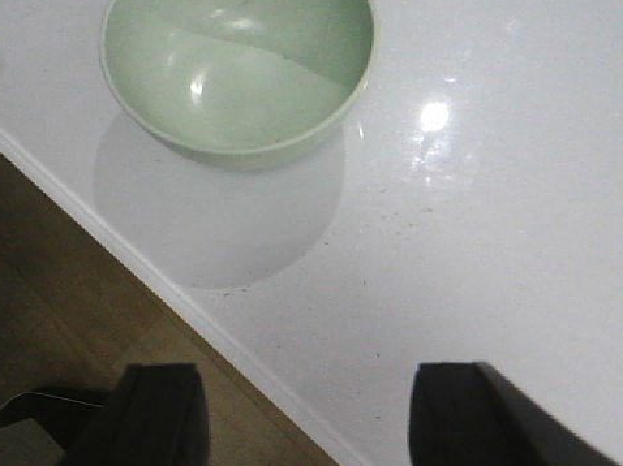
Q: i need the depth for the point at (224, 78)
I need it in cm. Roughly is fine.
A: about 36cm
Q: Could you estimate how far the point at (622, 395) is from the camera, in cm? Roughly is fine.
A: about 31cm
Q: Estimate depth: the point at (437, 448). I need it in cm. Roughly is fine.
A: about 9cm
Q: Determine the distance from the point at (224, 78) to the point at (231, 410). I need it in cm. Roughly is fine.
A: about 80cm
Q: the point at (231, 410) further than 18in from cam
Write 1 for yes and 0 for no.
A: 1
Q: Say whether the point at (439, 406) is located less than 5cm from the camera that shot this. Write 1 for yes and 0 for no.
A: 0
